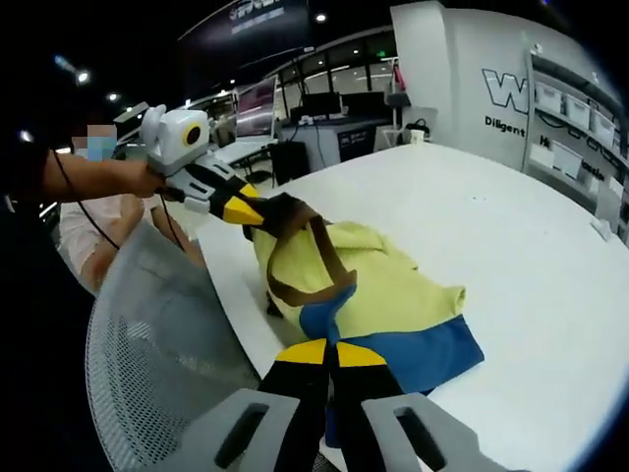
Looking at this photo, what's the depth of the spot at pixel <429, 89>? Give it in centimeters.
Roughly 168.5 cm from the viewpoint.
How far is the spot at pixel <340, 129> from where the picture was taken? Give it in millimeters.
1968 mm from the camera.
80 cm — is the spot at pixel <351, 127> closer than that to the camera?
No
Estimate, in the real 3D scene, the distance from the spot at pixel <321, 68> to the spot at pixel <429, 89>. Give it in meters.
I get 2.863 m.
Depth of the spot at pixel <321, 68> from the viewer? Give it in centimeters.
The spot at pixel <321, 68> sits about 326.8 cm away.
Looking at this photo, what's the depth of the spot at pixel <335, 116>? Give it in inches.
Somewhere near 102.4 in.
